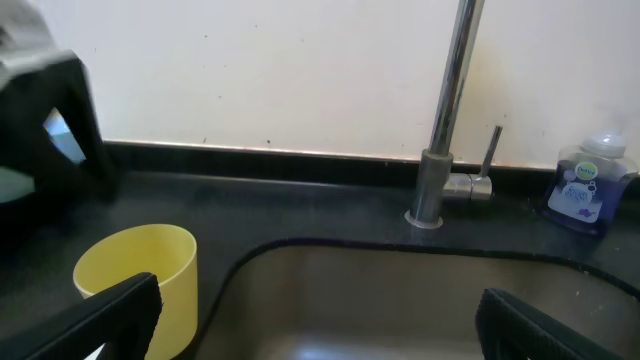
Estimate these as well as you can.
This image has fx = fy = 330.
Seen from behind a backlit sign showing this photo, does the faucet appear to the left or right of the soap bottle at (596,171)? Right
If a robot used the soap bottle at (596,171)'s position as its estimate of where the yellow cup is, which way would that estimate be off in the image, left or right? Right
If the arm was aimed at the yellow cup but stopped at the faucet, on which side of its target did it miss, left or right? Right
Cropping away the upper part of the picture bit by bit, which of the faucet or the yellow cup is the last to remain? The yellow cup
